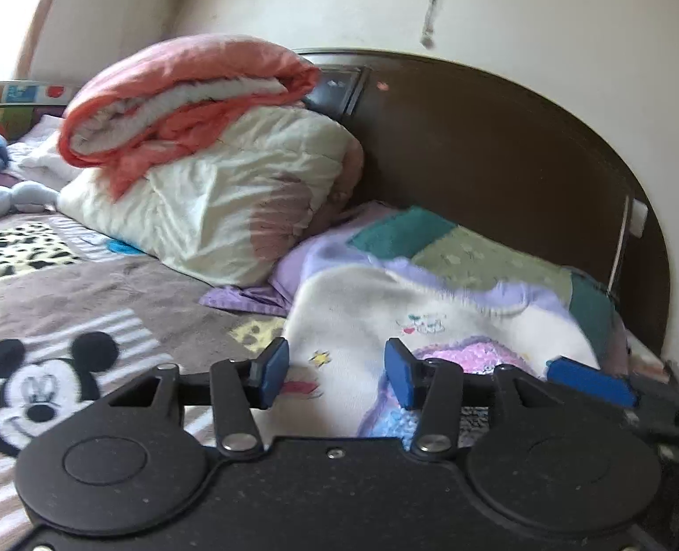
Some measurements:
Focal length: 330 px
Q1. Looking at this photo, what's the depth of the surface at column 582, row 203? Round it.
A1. 22 inches

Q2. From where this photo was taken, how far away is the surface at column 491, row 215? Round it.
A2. 25 inches

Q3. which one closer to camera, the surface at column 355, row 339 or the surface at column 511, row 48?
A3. the surface at column 355, row 339

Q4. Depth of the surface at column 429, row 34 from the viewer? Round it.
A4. 28 inches

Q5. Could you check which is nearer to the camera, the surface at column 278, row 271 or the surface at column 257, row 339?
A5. the surface at column 257, row 339

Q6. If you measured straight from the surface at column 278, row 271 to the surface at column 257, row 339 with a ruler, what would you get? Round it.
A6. 6 inches

